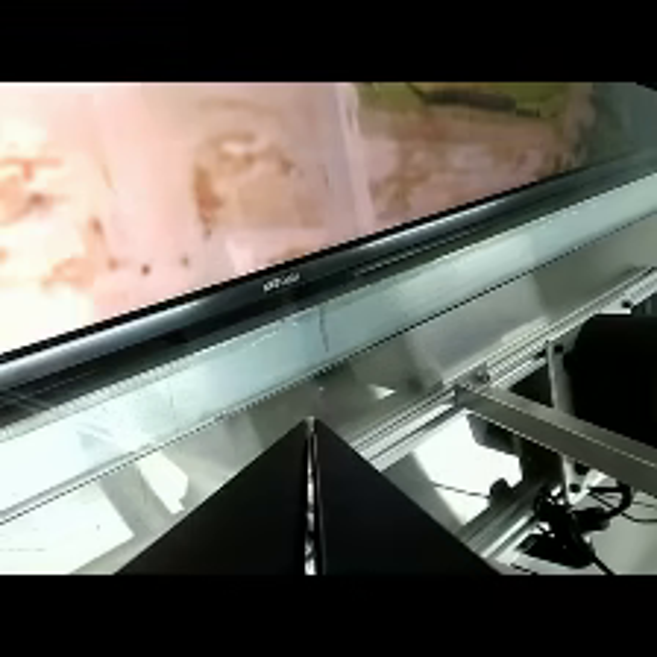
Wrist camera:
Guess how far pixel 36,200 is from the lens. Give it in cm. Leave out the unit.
33.6
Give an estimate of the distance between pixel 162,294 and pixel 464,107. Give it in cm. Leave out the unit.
29.6
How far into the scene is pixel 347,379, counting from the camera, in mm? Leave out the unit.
467
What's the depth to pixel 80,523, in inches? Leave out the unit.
14.0
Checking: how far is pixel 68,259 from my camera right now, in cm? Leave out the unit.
34.9
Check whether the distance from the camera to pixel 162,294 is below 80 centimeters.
yes
